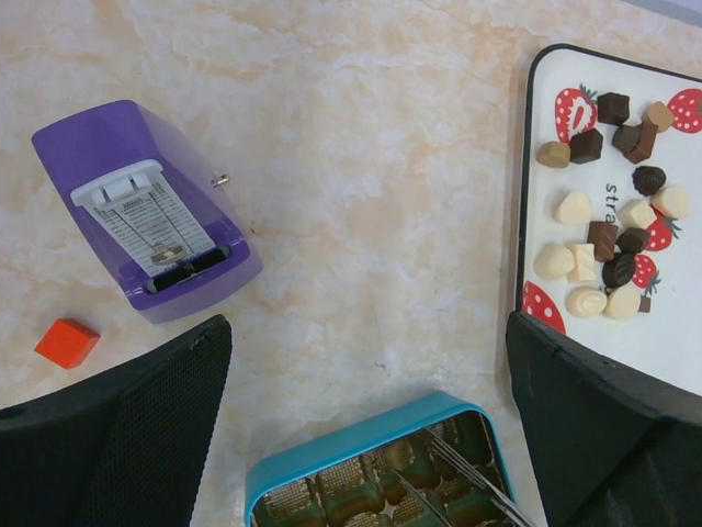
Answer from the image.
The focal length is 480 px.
**depth from camera for the small orange cube located at (67, 344)
Round it. Reply in plain English.**
The small orange cube located at (67, 344) lies at roughly 13 inches from the camera.

**What is the depth value of the box located at (357, 445)? Round it. Reply in plain English.**
Along the camera's viewing axis, the box located at (357, 445) is 13 inches out.

**Camera-to-point at (239, 363) range? Round it. Reply in plain English.**
Along the camera's viewing axis, the point at (239, 363) is 14 inches out.

